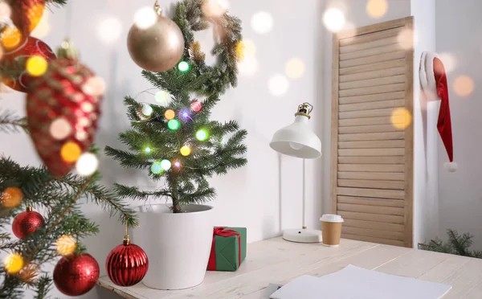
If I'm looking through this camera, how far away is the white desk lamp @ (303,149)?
The white desk lamp @ (303,149) sits about 154 centimeters away.
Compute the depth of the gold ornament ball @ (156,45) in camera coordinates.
86 centimeters or so.
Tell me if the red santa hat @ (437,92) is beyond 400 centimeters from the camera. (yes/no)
No.
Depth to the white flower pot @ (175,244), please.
Roughly 107 centimeters.
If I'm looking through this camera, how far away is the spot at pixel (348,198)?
I'd say 182 centimeters.
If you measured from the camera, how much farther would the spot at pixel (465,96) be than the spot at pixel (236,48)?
Approximately 56 centimeters.
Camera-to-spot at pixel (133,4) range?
I'd say 125 centimeters.
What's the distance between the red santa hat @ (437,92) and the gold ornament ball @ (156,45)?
approx 123 centimeters
